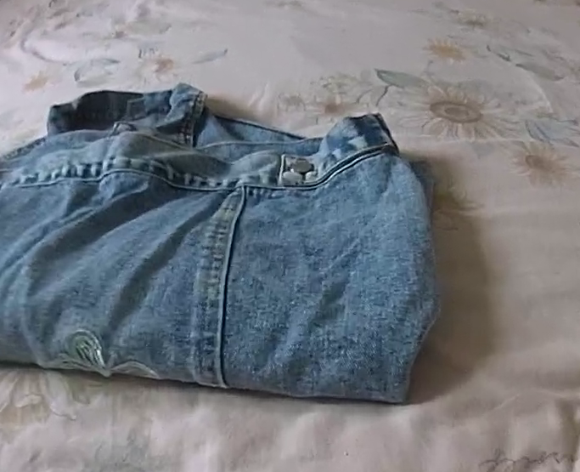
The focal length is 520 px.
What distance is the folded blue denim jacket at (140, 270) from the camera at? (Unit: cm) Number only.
28.4
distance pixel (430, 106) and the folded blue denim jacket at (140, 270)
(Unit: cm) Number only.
34.2
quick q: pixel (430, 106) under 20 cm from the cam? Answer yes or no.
no
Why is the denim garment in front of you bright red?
The denim garment is actually blue, not red.
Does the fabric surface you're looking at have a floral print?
Yes, the fabric has flowers and leaves printed on it.
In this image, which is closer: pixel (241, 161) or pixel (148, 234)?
pixel (148, 234)
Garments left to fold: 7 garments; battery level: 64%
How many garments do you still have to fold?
I have 7 garments left to fold.
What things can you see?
A folded denim garment and a flower-printed cloth.
